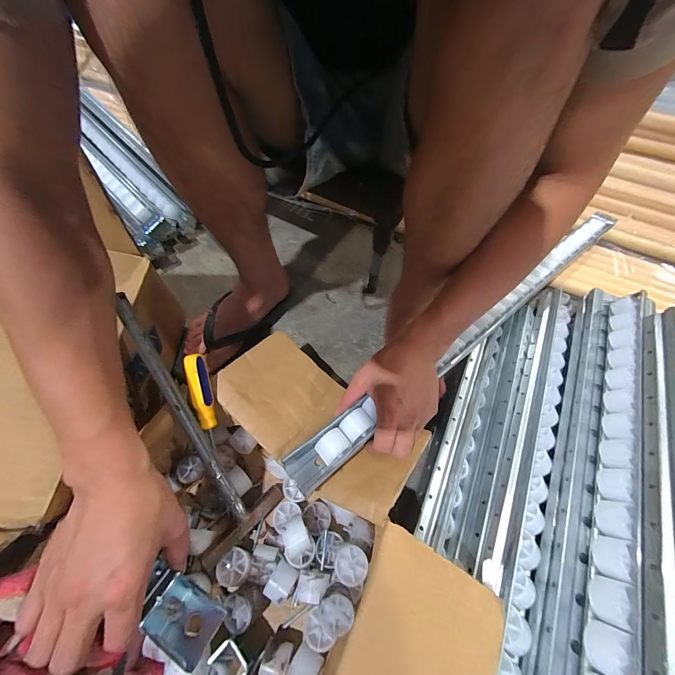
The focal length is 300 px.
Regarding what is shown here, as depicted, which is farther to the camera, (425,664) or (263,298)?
(263,298)

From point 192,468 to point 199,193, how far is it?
1.075 feet

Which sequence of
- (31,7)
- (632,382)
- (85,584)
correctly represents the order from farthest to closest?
(632,382), (85,584), (31,7)

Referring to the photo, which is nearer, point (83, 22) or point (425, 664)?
point (83, 22)

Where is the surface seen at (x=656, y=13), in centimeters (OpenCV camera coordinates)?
(18.2, -18.5, 17.0)

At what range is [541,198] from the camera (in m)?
0.28

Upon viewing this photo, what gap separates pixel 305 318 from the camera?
1.836 feet

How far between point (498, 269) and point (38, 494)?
0.48 metres

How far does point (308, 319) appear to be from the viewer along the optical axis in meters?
0.56

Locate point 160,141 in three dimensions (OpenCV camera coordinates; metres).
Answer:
(-0.153, -0.169, 0.258)

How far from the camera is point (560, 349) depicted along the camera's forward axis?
48.3 centimetres

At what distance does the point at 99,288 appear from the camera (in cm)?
25.4

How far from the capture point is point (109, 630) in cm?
22.3

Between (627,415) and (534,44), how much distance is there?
390 millimetres

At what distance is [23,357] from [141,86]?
8.55 inches

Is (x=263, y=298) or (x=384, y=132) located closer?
(x=384, y=132)

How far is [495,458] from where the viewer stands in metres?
0.39

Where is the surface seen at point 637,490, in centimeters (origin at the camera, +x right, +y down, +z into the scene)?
(29.9, 15.3, 29.8)

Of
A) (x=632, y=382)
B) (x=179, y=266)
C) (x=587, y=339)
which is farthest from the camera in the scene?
(x=179, y=266)

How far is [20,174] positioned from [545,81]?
34.6 cm

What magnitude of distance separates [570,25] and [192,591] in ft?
1.69

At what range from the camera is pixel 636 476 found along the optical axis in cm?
30.6

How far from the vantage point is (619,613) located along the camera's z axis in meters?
0.25
